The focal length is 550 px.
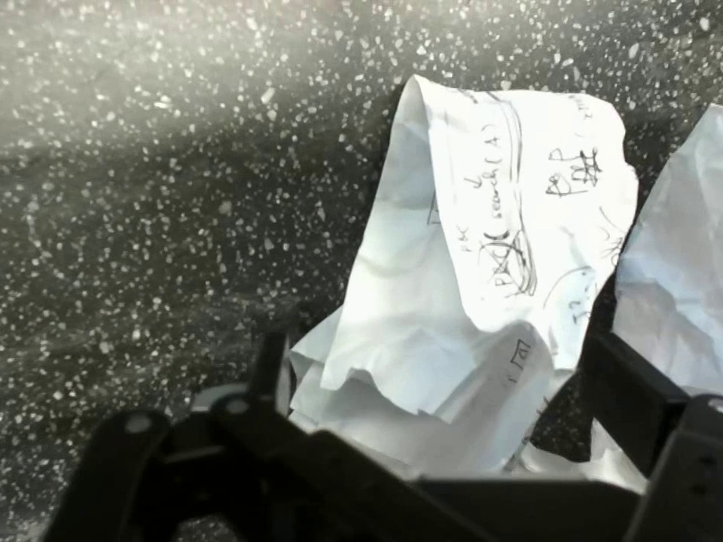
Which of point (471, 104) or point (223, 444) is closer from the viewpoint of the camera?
point (223, 444)

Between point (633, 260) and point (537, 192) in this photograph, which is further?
point (633, 260)

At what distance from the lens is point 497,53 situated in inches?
7.52

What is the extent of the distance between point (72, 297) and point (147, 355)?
33 mm

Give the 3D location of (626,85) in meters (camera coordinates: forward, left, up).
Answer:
(0.203, -0.095, 0.066)

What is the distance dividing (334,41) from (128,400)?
5.75 inches

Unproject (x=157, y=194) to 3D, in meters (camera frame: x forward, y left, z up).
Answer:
(0.182, 0.068, 0.026)

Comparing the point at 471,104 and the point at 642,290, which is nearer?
the point at 471,104

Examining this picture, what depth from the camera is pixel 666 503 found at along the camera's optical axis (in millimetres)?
78

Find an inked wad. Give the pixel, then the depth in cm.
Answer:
(512, 226), 16.5 cm

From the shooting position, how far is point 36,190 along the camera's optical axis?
0.17 metres

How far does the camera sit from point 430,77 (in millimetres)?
189

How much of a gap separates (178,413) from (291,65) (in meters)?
0.13

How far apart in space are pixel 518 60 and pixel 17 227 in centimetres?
17.7

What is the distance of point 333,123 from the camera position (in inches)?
7.35

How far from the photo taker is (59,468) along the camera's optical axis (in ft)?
0.66

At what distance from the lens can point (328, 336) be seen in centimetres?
19.3

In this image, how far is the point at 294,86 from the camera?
0.18 m
